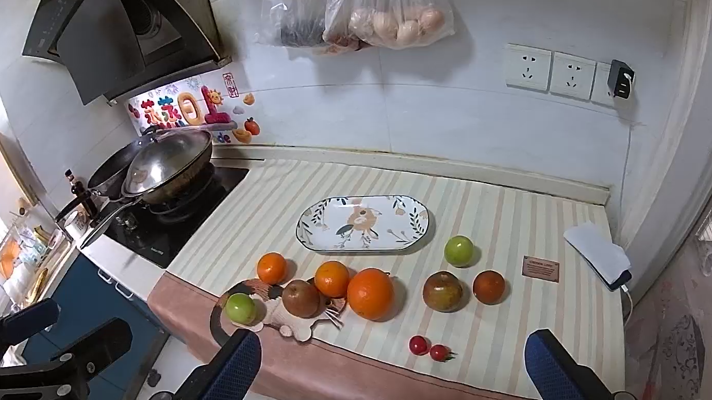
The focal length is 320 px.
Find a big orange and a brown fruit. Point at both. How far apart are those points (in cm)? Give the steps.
Big orange: at (370, 291), depth: about 48.8 cm
Brown fruit: at (442, 289), depth: about 48.8 cm
Offset in the image plane: about 11.1 cm
Depth offset = 48.8 - 48.8 = 0.0 cm
Total distance = sqrt(offset in the image plane^2 + depth offset^2) = sqrt(11.1^2 + 0.0^2) = 11.1 cm
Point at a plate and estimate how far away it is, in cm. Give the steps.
Pixel: (370, 222)
Edges: (296, 225), (427, 222)
Apparent size = sqrt((427 - 296)^2 + (225 - 222)^2) = 131 px
True size: about 27.7 cm
Distance from the camera = focal length * true size / apparent size = 320 * 27.7 / 131 = 67.7 cm
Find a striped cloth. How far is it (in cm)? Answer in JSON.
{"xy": [511, 224], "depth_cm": 63.7}
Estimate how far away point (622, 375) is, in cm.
38.8
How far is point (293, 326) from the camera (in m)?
0.524
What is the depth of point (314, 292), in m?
0.523
